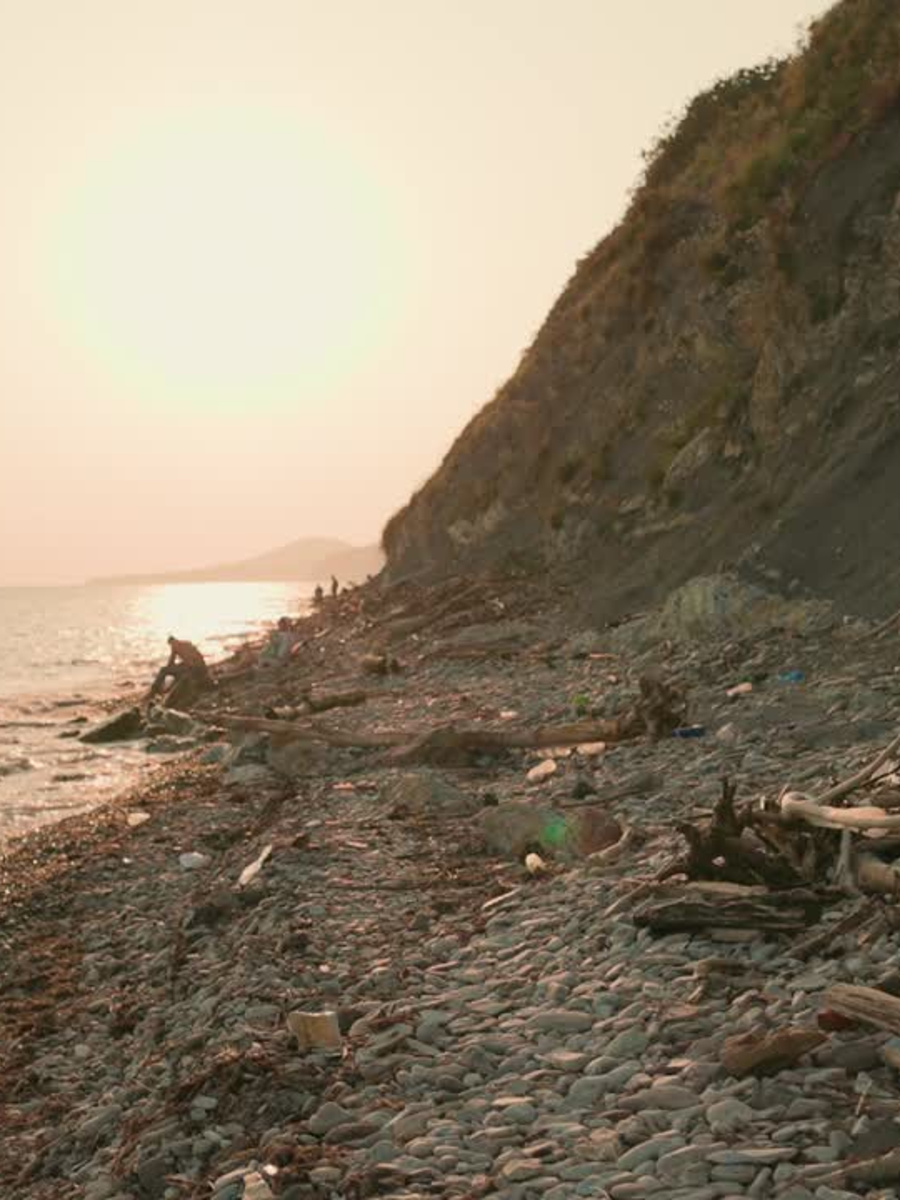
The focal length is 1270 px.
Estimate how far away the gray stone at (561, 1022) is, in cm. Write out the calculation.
Endpoints: (529, 1019), (594, 1023)
True size ≈ 33.3 cm
Size in pixels = √((594 − 529)² + (1023 − 1019)²) = 65 px
Distance = focal length × true size / size in pixels = 1270 × 33.3 / 65 = 650.6 cm
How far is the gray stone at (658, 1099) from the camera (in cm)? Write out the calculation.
Endpoints: (620, 1100), (699, 1099)
True size ≈ 33.5 cm
Size in pixels = √((699 − 620)² + (1100 − 1099)²) = 79 px
Distance = focal length × true size / size in pixels = 1270 × 33.5 / 79 = 538.5 cm
